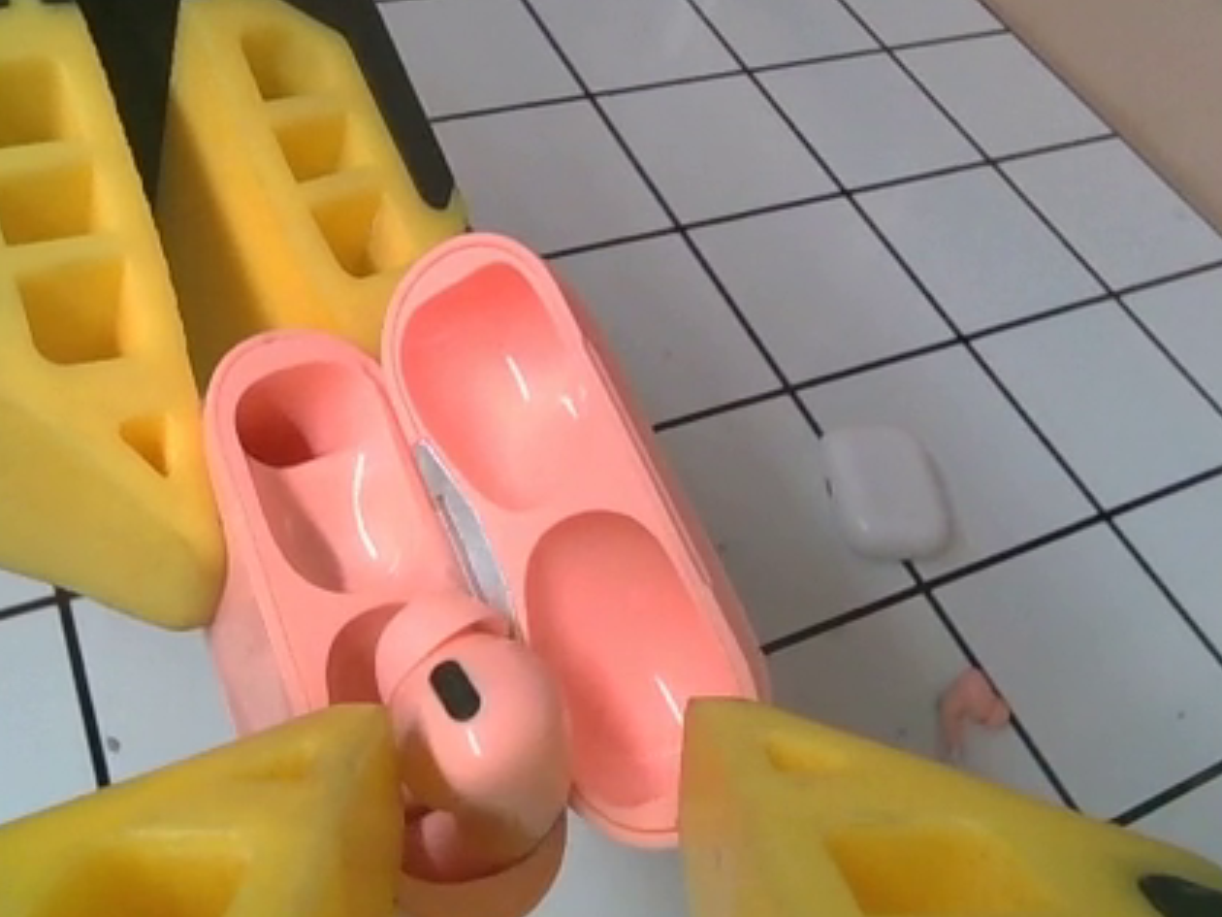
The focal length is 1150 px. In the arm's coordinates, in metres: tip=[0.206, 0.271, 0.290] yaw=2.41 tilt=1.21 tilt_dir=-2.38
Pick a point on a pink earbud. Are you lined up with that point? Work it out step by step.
Pink earbud: pixel (472, 700)
Spot straight below the gripper: (539, 765)
Offset right in the image: about -0.005 m
Offset up in the image: about 0.003 m
Image right, in the arm's axes = (cos(yaw), sin(yaw)) = (cos(2.41), sin(2.41)) = (-0.744, 0.668)
Image up, in the arm's axes = (-sin(yaw), cos(yaw)) = (-0.668, -0.744)
Move = offset right * image right + offset up * image up = -0.005 * (-0.744, 0.668) + 0.003 * (-0.668, -0.744) = (0.002, -0.006) m
Goal = tip + move = (0.206, 0.271) + (0.002, -0.006) = (0.208, 0.265) m
Length of the move = sqrt(0.002^2 + (-0.006)^2) = 0.006 m
Lined up (within 0.02 m)? 0.006 < 0.02, so yes
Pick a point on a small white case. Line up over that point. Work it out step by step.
Small white case: pixel (880, 473)
Spot straight below the gripper: (539, 765)
Offset right in the image: about 0.191 m
Offset up in the image: about 0.230 m
Image right, in the arm's axes = (cos(yaw), sin(yaw)) = (cos(2.41), sin(2.41)) = (-0.744, 0.668)
Image up, in the arm's axes = (-sin(yaw), cos(yaw)) = (-0.668, -0.744)
Move = offset right * image right + offset up * image up = 0.191 * (-0.744, 0.668) + 0.230 * (-0.668, -0.744) = (-0.296, -0.044) m
Goal = tip + move = (0.206, 0.271) + (-0.296, -0.044) = (-0.090, 0.227) m
Length of the move = sqrt((-0.296)^2 + (-0.044)^2) = 0.299 m
Lined up before moving (within 0.02 m)? 0.299 >= 0.02, so no
